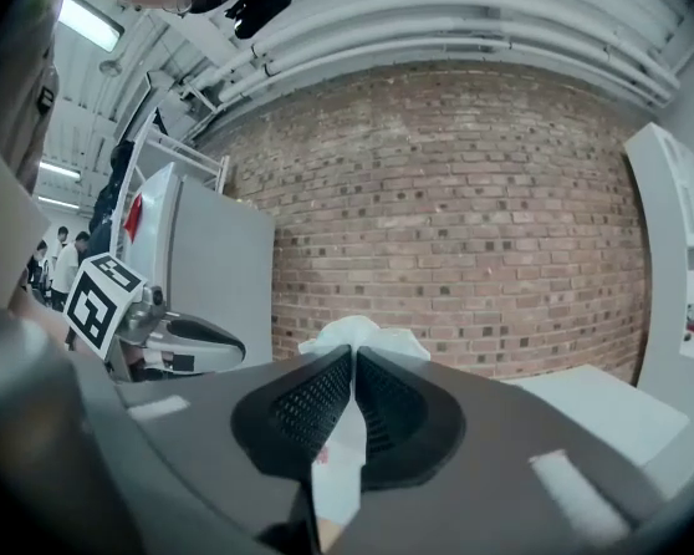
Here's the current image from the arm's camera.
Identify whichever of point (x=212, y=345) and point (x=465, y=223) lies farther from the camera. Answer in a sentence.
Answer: Point (x=465, y=223) is further.
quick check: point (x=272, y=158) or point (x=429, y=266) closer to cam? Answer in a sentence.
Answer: The closer one is point (x=429, y=266).
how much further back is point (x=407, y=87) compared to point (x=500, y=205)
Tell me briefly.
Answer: Close to 3.9 in.
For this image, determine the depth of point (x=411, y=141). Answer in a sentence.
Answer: It's about 28.7 in away.
